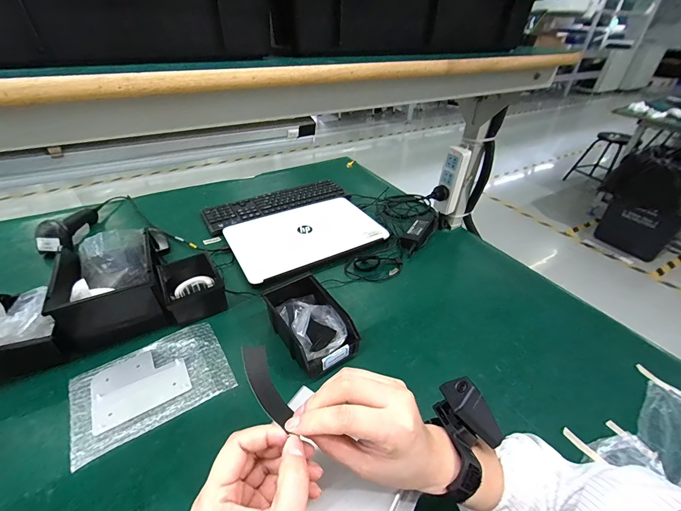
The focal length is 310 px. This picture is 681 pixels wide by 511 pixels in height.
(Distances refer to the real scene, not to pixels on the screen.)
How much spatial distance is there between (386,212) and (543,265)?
2205mm

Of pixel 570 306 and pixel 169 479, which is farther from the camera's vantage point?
pixel 570 306

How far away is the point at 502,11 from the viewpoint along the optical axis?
1.540 ft

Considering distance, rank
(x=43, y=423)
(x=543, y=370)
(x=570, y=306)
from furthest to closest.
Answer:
(x=570, y=306), (x=543, y=370), (x=43, y=423)

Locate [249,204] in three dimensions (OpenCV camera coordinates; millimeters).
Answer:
(-273, -151, 928)

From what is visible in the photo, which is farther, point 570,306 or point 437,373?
point 570,306

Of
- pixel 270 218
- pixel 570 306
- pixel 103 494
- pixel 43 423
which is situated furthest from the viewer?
pixel 270 218

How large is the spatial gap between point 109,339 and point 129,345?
0.158ft

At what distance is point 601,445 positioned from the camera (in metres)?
0.441

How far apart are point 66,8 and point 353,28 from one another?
0.309 metres

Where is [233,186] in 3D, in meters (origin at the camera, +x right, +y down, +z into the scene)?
(-0.361, -0.232, 1.048)

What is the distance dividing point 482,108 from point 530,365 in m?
0.520

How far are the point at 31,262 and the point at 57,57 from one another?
713mm

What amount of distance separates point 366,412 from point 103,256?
0.609 metres

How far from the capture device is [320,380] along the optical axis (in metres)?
0.503

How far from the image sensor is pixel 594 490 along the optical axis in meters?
0.300

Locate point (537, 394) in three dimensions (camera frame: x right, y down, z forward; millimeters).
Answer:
(321, 227, 507)

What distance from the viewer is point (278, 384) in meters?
0.500

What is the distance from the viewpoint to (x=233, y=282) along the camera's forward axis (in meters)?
0.689

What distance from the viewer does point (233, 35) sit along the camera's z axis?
1.042ft

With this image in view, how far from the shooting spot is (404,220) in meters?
0.881

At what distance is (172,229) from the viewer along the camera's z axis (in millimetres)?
860

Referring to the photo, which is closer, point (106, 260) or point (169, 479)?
point (169, 479)
